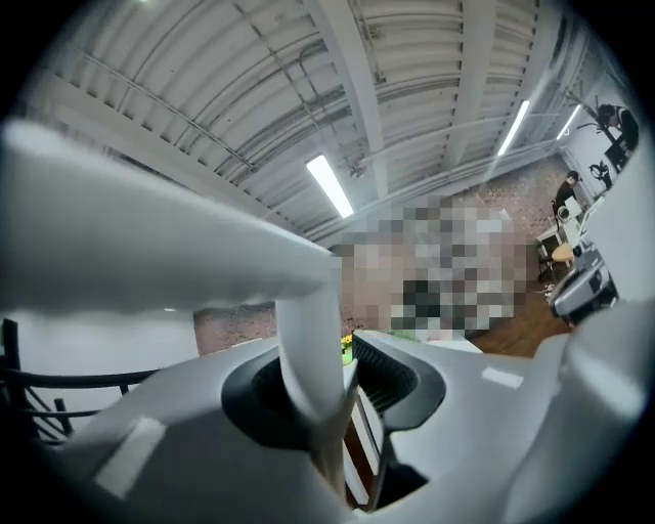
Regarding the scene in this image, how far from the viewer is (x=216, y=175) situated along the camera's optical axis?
1.556 metres

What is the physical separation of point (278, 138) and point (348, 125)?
0.852 m

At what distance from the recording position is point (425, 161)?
239.1cm

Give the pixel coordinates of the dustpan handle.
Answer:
[306,352]

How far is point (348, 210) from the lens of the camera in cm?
223.2

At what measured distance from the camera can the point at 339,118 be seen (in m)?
1.432

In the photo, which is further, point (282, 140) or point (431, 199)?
point (431, 199)

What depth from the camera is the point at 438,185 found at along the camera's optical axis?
2.567m

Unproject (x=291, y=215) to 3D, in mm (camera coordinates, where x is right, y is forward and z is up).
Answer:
(-721, 2923, 825)

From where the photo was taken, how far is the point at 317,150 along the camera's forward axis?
180.1 centimetres

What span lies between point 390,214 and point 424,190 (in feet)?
2.772

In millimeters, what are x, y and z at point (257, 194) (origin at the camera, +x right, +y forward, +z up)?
(-1094, 2182, 971)

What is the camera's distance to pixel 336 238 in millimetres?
3292

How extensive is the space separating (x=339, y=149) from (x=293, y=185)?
2.866ft

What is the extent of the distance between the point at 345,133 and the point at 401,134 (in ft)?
2.964

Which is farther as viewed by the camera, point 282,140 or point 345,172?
point 345,172

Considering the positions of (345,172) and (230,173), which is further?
(345,172)

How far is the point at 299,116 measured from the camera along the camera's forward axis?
130.3 centimetres
